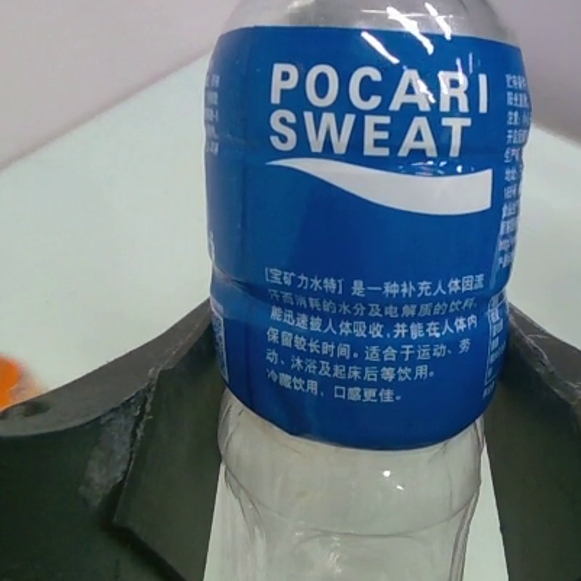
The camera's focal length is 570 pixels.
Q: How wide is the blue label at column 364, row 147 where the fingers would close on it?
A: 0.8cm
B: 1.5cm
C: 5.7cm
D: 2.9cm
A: C
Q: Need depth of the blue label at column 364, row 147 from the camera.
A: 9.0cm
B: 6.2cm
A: A
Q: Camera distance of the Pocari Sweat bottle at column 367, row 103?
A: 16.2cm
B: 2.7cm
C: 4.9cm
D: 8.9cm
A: D
